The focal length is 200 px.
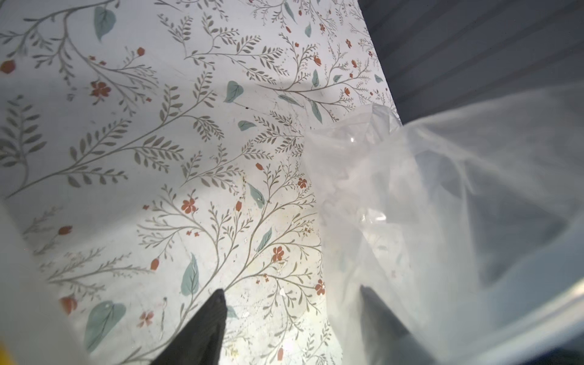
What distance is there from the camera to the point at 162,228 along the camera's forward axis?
0.578ft

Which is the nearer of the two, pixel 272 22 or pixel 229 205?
pixel 229 205

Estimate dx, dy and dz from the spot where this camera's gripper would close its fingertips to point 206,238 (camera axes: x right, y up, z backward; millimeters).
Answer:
(-81, 1, -100)

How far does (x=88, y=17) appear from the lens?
0.173 metres

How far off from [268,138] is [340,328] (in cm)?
24.4

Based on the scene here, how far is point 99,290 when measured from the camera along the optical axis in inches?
5.81

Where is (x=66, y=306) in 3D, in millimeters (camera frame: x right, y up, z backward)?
(-152, -78, -137)

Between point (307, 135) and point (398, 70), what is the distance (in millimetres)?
375

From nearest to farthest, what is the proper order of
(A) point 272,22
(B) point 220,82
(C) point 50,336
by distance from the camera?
(C) point 50,336 → (B) point 220,82 → (A) point 272,22

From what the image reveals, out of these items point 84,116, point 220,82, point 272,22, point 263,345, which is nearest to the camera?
point 84,116

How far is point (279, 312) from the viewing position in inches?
8.74

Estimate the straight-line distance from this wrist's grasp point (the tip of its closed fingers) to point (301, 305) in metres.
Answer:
0.167

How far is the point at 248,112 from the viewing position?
247 mm

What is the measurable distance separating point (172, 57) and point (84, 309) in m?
0.212

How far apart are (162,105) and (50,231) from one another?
0.121m

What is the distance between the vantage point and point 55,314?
13.4 cm

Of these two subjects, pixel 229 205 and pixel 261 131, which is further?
pixel 261 131

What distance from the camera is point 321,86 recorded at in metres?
0.333

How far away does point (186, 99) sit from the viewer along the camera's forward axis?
0.681 ft

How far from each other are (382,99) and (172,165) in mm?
425

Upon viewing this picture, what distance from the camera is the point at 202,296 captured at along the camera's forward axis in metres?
0.184

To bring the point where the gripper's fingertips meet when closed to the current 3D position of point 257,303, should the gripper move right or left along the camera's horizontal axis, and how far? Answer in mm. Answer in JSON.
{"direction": "left", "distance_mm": 35}

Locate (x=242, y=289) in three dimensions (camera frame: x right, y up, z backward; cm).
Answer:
(-5.0, -10.0, -20.4)

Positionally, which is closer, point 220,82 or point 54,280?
point 54,280

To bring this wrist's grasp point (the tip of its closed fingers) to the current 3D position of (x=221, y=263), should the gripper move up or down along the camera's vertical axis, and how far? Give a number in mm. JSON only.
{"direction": "down", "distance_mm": 22}

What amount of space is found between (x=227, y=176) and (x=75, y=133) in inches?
4.67

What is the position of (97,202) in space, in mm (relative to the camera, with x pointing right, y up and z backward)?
(-148, -14, -156)
